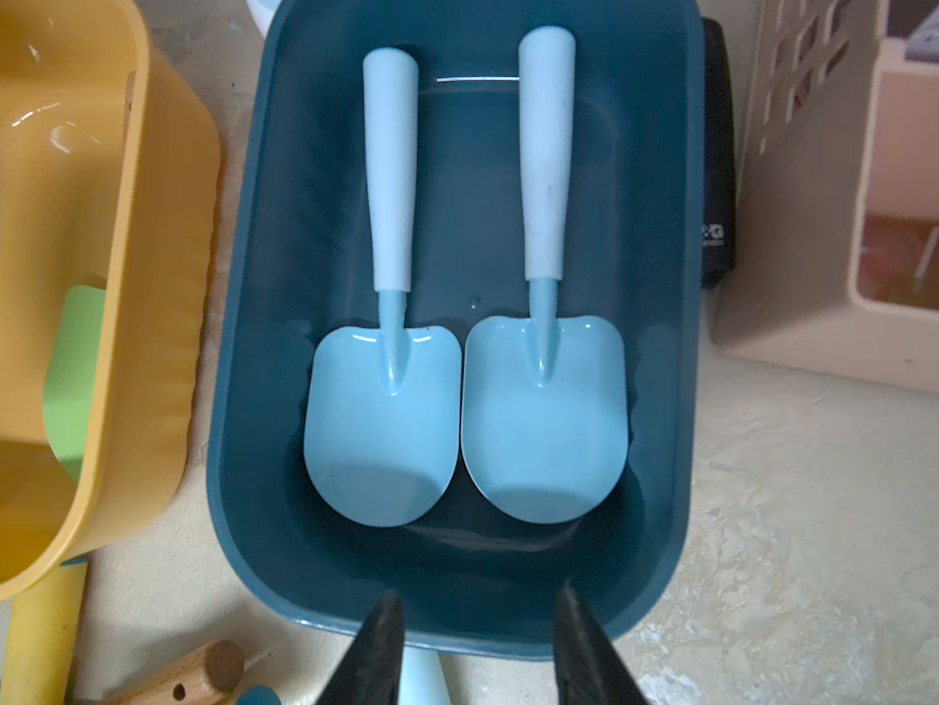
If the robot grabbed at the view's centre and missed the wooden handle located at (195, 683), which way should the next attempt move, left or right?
Left.
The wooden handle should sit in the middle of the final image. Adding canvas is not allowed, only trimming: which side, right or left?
Right.
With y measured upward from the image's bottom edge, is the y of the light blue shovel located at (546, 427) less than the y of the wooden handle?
No.
